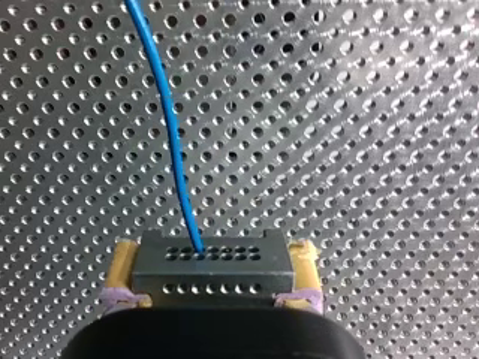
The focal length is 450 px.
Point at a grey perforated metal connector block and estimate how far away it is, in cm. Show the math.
Position in the image: (234, 275)
Opposite edges: (133, 269), (292, 269)
Size in pixels = 292 - 133 = 159 px
Physical size: about 3.9 cm
Distance = focal length * physical size / size in pixels = 450 * 3.9 / 159 = 11.0 cm
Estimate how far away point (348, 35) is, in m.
0.31
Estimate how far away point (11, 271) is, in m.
0.42
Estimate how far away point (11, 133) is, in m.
0.36
